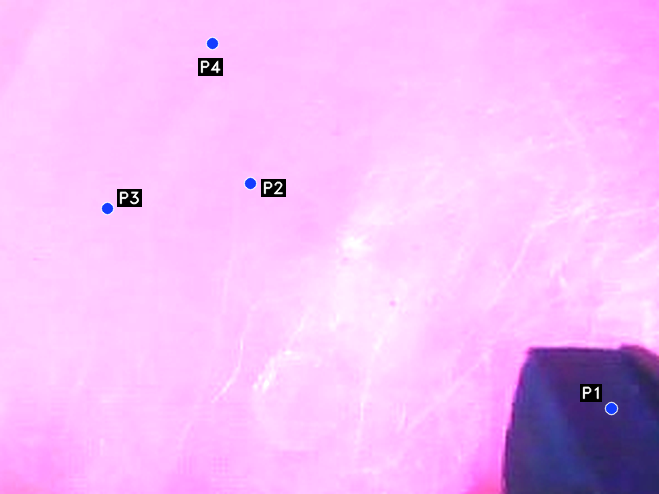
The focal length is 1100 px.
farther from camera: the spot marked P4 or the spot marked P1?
Of the spot marked P4 and the spot marked P1, the camera is farther from the spot marked P4.
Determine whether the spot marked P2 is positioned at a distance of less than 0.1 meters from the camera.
no
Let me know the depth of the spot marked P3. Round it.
Measured from the camera, the spot marked P3 is 0.17 meters away.
